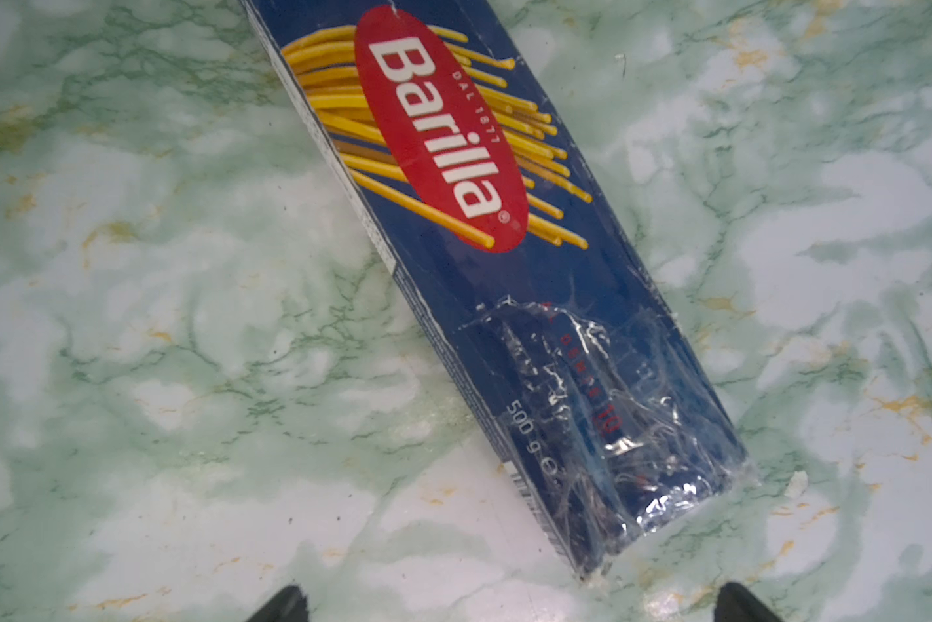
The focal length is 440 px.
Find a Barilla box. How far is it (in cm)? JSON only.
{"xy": [429, 113], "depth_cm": 13.1}
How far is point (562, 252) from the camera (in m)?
0.129
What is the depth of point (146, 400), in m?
0.166
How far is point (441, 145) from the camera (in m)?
0.130
